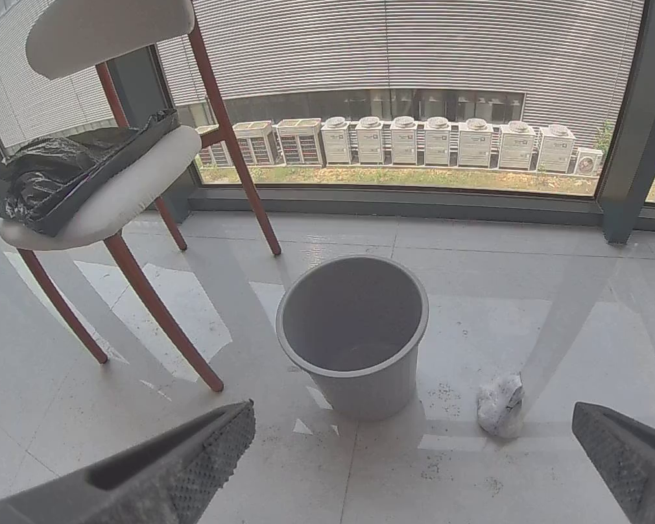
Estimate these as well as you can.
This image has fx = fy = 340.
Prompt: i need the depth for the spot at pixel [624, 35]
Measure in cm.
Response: Approx. 51.3 cm.

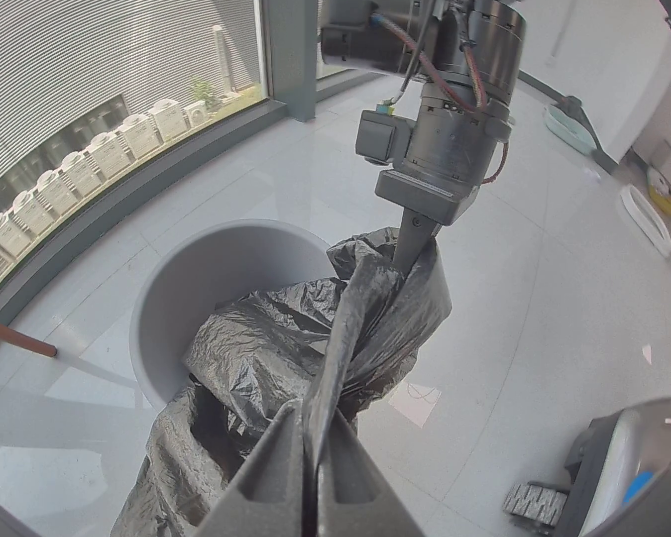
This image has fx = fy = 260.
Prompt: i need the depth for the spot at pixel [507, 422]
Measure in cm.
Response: Approx. 40.7 cm.

